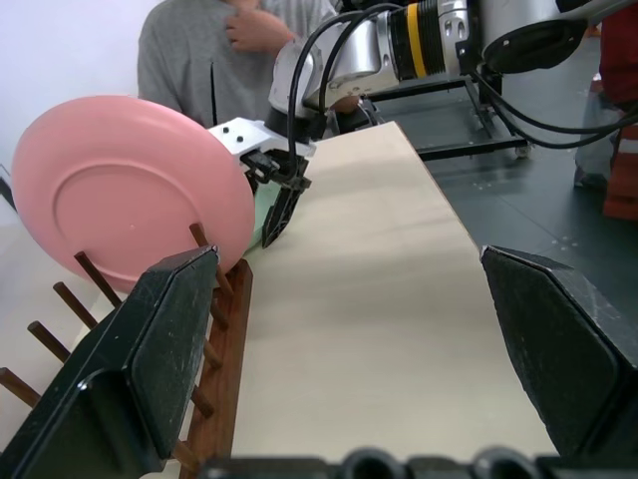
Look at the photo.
How much distance separates the camera from pixel (159, 357), in meters?
=> Its depth is about 0.067m.
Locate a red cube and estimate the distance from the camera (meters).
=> I can't find the red cube in this picture.
Determine whether pixel (273, 304) or pixel (494, 62) is closer to the camera.
=> Pixel (494, 62) is nearer the lens.
distance from camera to the person located at (218, 51), in meters?
=> 0.877m from the camera.
